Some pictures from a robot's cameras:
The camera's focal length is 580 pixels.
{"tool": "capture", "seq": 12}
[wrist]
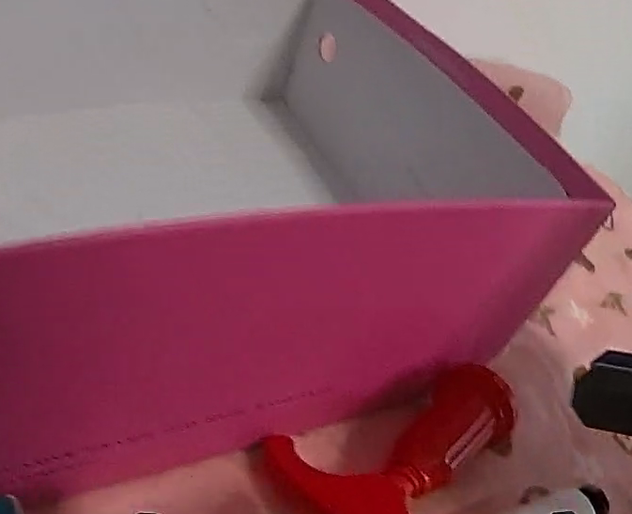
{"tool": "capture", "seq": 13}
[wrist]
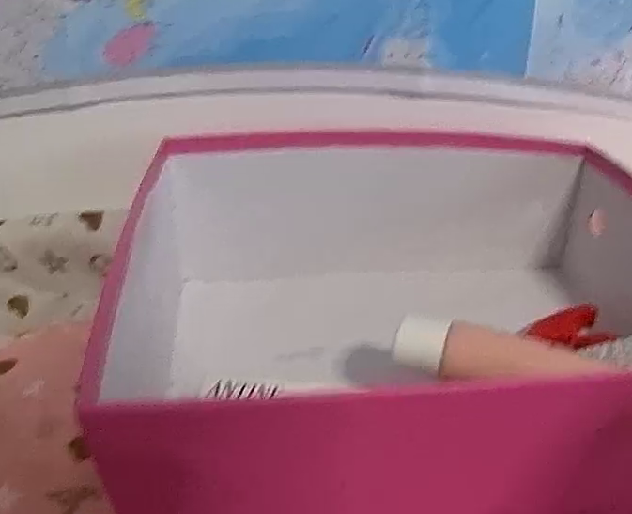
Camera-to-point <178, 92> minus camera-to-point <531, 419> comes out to 21.6 cm.
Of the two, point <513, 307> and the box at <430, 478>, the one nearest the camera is the box at <430, 478>.
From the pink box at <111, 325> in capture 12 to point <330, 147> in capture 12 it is 24.3 cm.
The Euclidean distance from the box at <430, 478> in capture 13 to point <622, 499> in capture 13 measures 9.5 cm.
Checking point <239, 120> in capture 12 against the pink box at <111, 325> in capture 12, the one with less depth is the pink box at <111, 325> in capture 12.
